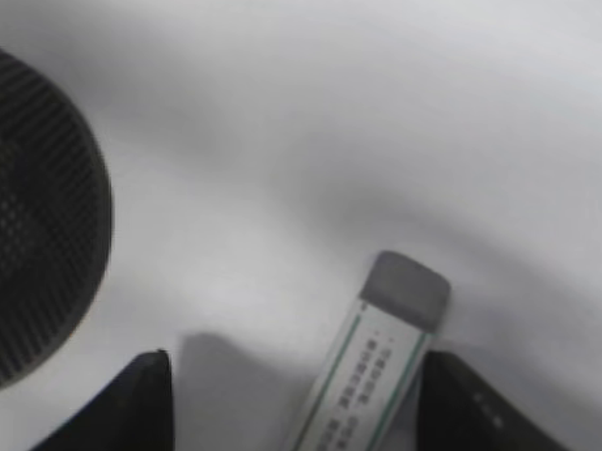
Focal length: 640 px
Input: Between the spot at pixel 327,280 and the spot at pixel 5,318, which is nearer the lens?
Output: Out of the spot at pixel 5,318 and the spot at pixel 327,280, closest to the camera is the spot at pixel 5,318.
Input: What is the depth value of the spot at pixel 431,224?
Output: The depth of the spot at pixel 431,224 is 5in.
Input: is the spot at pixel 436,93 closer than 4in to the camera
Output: no
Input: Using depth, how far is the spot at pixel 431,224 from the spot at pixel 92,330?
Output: Between the spot at pixel 431,224 and the spot at pixel 92,330, the distance is 3in.
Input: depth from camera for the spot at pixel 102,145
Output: The photo places the spot at pixel 102,145 at a depth of 5in.
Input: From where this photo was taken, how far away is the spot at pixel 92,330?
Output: Relative to the camera, the spot at pixel 92,330 sits at a depth of 5in.
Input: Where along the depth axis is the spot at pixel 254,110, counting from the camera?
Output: Seen from the camera, the spot at pixel 254,110 lies at a depth of 5in.
